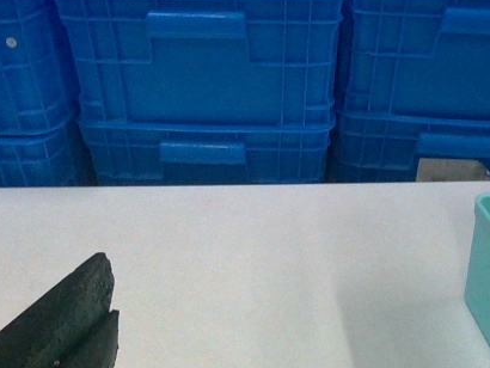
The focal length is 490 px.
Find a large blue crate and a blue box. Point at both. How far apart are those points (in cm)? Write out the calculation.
Large blue crate: at (166, 54), depth: about 53.5 cm
Blue box: at (447, 54), depth: about 56.5 cm
Offset in the image plane: about 32.2 cm
Depth offset = 56.5 - 53.5 = 3.0 cm
Straight-line distance = sqrt(offset in the image plane^2 + depth offset^2) = sqrt(32.2^2 + 3.0^2) = 32.3 cm
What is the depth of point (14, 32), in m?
0.49
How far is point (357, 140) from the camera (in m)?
0.63
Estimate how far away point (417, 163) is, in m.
0.65
